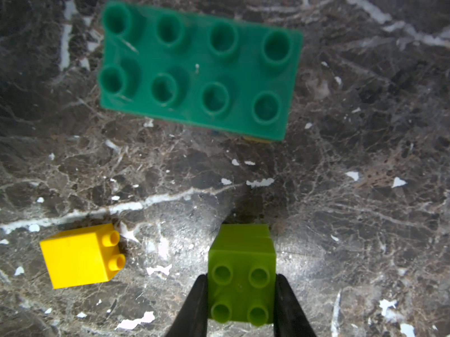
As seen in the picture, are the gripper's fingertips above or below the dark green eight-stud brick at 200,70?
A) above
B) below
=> B) below
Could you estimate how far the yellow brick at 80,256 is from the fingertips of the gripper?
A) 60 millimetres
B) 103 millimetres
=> B) 103 millimetres
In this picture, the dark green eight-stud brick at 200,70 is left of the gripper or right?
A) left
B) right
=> A) left
